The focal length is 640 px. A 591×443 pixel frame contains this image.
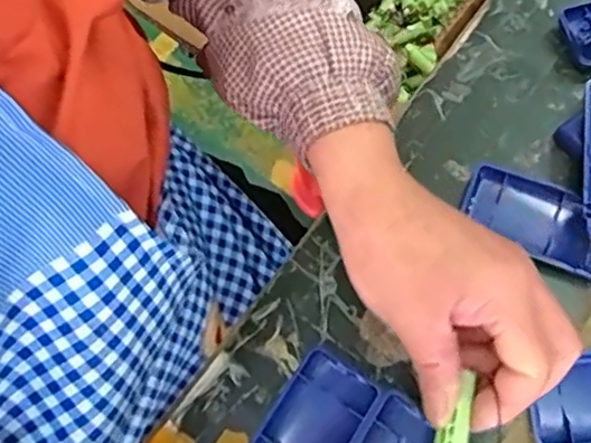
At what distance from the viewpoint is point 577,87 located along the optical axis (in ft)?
1.215

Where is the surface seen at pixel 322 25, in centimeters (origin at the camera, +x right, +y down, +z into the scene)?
(1.3, -9.2, 29.0)

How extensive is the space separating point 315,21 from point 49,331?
168 mm

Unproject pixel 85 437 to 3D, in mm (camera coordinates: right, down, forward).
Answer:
(-79, 82, 272)

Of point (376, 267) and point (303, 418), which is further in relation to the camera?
point (303, 418)

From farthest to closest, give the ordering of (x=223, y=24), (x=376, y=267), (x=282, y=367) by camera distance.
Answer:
(x=282, y=367) → (x=223, y=24) → (x=376, y=267)

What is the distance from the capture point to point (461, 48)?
0.394 m

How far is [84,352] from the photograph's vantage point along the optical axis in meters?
0.256

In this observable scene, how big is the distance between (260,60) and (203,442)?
0.656 ft

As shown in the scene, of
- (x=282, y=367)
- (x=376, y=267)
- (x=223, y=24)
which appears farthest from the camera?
(x=282, y=367)

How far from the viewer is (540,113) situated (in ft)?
1.218

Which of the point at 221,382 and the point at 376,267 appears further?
the point at 221,382

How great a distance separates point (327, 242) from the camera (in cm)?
37.3

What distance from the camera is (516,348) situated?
10.03 inches

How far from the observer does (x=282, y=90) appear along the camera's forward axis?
29.6cm

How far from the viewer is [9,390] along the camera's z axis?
0.261 m

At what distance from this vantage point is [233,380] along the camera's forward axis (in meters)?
0.360

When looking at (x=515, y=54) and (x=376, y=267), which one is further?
(x=515, y=54)

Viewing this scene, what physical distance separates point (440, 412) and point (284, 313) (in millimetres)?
118

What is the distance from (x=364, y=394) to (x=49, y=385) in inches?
5.96

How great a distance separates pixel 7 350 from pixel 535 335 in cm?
19.9

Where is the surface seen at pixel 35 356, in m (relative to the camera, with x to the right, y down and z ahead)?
(-0.093, 0.048, 0.256)

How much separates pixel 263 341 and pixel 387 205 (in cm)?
13.2
